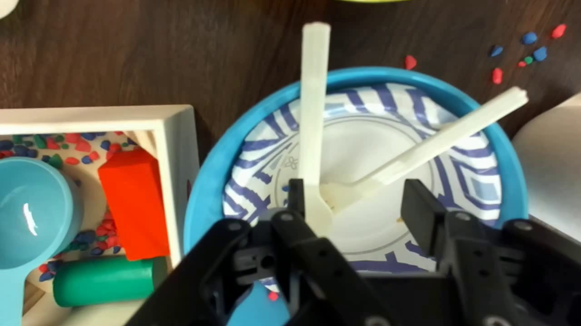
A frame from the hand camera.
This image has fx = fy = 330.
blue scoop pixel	(34, 204)
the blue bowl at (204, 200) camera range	15.9 cm
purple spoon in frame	no
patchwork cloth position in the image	patchwork cloth not found
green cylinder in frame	yes
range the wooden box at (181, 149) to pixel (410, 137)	12.5 cm
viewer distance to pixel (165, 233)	19.1 cm
